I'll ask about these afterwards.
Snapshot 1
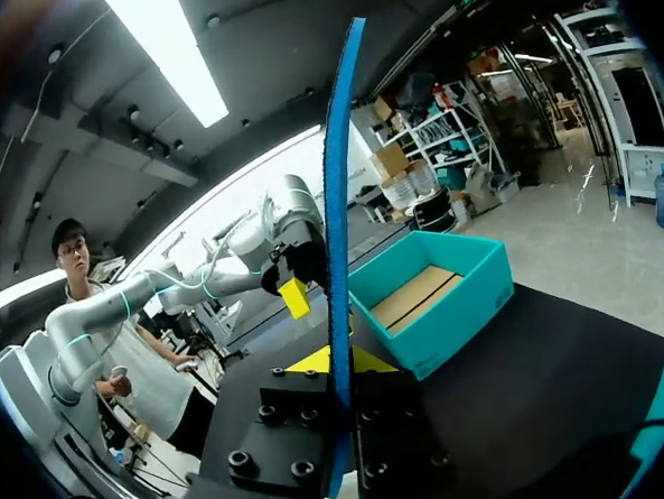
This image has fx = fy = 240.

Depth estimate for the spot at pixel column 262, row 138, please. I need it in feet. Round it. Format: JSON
{"value_ft": 15}

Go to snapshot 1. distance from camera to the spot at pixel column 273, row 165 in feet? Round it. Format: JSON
{"value_ft": 15}

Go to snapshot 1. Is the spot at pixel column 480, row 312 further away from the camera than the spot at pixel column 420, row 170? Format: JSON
{"value": false}

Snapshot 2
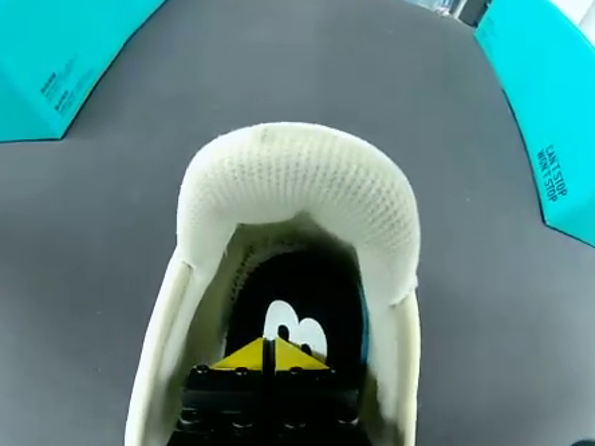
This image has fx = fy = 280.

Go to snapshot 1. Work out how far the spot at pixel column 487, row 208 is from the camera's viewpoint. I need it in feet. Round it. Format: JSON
{"value_ft": 8}

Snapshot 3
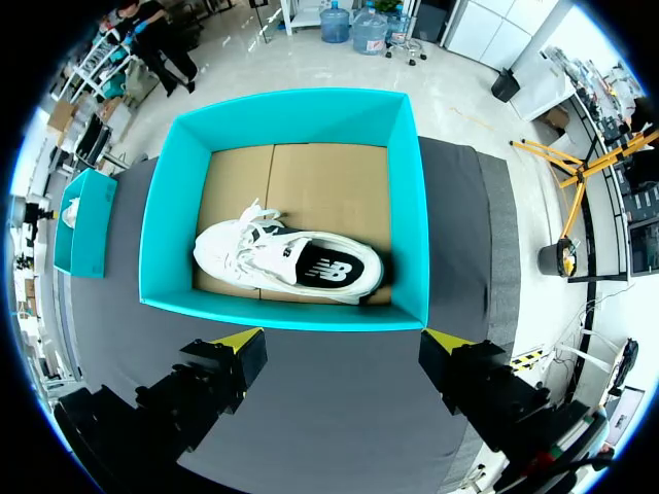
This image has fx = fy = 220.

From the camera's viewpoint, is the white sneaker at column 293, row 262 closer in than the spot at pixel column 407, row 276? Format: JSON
{"value": true}

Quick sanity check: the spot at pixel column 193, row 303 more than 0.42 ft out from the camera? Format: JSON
{"value": true}

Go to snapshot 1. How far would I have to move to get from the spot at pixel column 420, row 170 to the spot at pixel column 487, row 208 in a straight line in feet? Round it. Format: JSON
{"value_ft": 3}

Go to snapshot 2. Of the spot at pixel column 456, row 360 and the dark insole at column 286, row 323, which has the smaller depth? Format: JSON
{"value": "dark insole at column 286, row 323"}

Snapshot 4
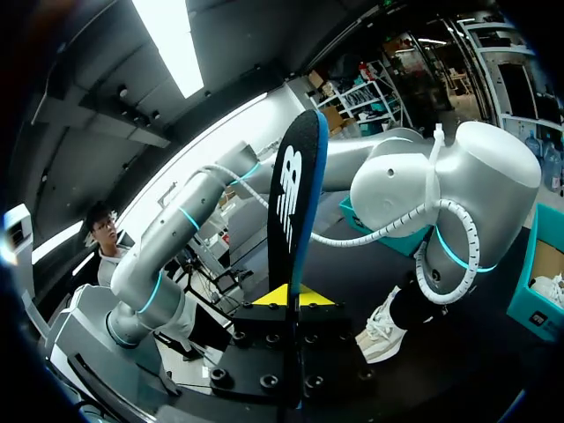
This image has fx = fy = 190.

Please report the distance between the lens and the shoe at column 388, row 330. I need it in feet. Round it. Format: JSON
{"value_ft": 1}

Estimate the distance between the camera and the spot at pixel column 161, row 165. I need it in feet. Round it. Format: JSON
{"value_ft": 12}

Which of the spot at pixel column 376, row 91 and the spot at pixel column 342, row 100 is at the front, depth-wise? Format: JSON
{"value": "spot at pixel column 376, row 91"}

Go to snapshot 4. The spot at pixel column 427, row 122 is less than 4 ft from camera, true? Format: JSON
{"value": false}

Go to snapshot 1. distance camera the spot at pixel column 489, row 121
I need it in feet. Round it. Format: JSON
{"value_ft": 8}

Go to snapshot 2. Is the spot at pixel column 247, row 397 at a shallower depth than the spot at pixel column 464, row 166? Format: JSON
{"value": true}

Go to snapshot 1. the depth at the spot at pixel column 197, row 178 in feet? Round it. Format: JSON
{"value_ft": 14}

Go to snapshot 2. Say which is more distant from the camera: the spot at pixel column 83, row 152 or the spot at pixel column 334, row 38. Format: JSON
{"value": "spot at pixel column 334, row 38"}

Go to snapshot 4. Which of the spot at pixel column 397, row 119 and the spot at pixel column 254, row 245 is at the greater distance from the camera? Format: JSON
{"value": "spot at pixel column 397, row 119"}

